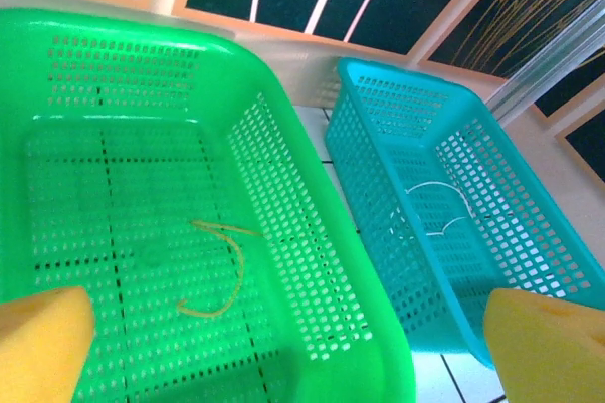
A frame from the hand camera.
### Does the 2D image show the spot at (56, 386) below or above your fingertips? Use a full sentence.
The spot at (56, 386) appears below the fingertips in the 2D image.

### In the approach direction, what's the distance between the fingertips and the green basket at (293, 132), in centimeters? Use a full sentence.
In the pointing direction, the distance still to close between the jaws and the green basket at (293, 132) is 26.8 cm.

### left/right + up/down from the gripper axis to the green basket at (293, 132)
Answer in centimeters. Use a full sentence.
It's 0.8 cm right and 6.3 cm down in the gripper's frame.

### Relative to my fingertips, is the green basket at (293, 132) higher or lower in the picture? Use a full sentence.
In the picture, the green basket at (293, 132) appears higher than the fingertips.

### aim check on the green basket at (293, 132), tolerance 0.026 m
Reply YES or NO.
NO

